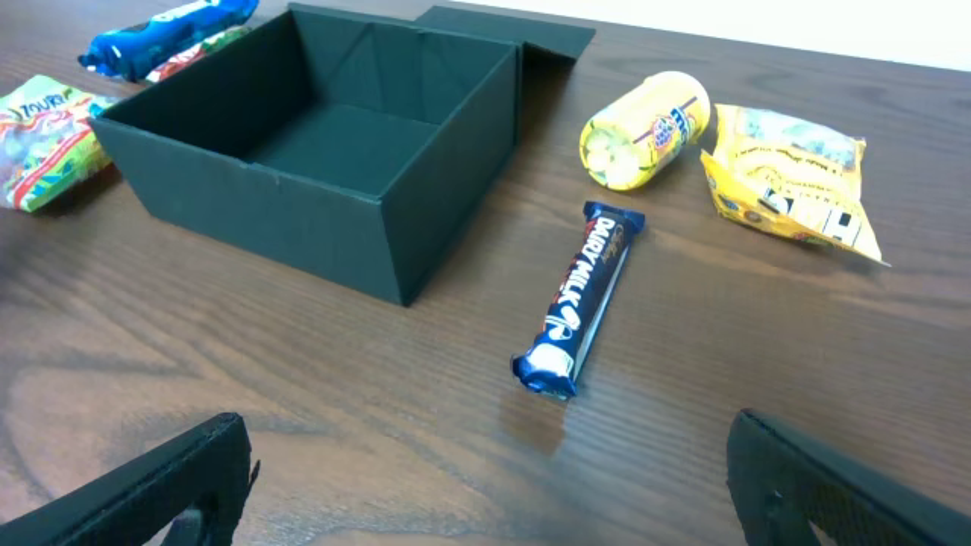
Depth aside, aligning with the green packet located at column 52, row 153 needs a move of 31.1cm to the left and 0.2cm up.
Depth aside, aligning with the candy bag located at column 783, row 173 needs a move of 18.3cm to the right and 0.1cm up.
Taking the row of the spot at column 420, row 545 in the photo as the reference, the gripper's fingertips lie above it.
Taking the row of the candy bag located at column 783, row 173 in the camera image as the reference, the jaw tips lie below it.
